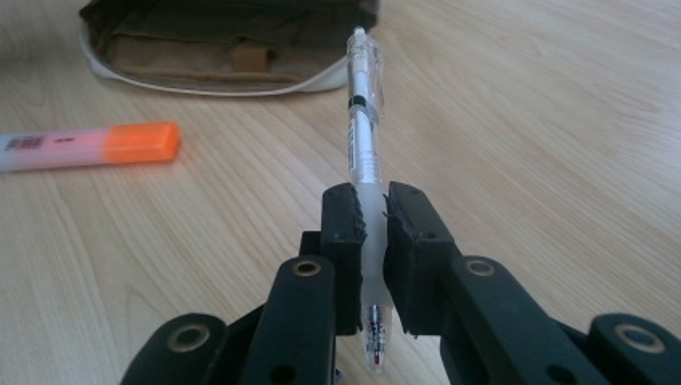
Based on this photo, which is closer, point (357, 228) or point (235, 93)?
point (357, 228)

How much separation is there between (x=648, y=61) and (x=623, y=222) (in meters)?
0.13

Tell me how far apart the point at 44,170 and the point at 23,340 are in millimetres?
107

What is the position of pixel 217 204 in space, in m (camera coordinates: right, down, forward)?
(-0.068, 0.007, 0.193)

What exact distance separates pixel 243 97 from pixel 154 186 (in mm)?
82

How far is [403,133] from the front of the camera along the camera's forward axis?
20.8cm

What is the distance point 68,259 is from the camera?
0.18m

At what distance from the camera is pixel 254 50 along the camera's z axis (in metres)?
0.23

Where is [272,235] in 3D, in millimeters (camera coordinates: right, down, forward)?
(-35, 22, 181)

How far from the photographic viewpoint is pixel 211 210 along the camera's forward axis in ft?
0.63

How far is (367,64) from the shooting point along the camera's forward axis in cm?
14.4

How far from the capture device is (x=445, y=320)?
2.90 inches

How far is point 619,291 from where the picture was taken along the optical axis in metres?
0.15

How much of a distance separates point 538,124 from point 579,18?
114 mm

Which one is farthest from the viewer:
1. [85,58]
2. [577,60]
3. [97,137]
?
[85,58]

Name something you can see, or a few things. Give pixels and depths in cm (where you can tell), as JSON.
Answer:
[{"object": "case", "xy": [225, 48], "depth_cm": 25.3}, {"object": "clear pen", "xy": [365, 113]}]

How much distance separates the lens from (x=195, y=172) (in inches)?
8.15

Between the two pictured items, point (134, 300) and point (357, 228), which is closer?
point (357, 228)
